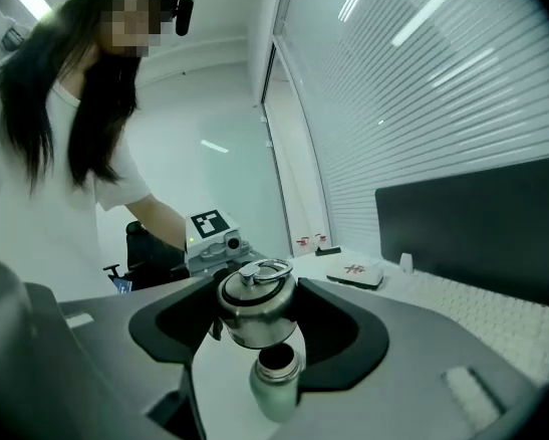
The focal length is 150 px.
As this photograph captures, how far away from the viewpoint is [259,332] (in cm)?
8.9

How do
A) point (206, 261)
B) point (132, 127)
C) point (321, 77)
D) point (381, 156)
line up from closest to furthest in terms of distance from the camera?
point (206, 261) < point (381, 156) < point (321, 77) < point (132, 127)

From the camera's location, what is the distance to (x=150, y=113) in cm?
135.0

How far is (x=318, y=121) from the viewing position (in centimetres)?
66.9

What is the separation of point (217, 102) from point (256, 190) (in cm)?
126.5

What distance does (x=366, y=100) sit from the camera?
0.376m

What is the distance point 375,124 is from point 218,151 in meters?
1.610

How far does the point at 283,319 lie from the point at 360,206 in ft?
1.919

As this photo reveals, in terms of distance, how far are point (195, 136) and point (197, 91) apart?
705 mm

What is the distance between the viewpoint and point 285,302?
9.4 centimetres

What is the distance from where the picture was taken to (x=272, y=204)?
1.699 m

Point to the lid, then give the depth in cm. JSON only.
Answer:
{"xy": [256, 305], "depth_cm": 8.9}

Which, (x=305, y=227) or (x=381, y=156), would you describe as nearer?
(x=381, y=156)

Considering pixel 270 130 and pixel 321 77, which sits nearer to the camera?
pixel 321 77

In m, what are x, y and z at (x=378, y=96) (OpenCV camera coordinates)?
(0.329, -0.360, 0.329)

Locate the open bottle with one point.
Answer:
(277, 381)

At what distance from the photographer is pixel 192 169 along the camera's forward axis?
152.8 cm

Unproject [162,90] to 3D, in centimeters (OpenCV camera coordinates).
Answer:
(-156.1, -180.9, 134.3)

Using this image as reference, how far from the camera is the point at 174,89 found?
137.8cm
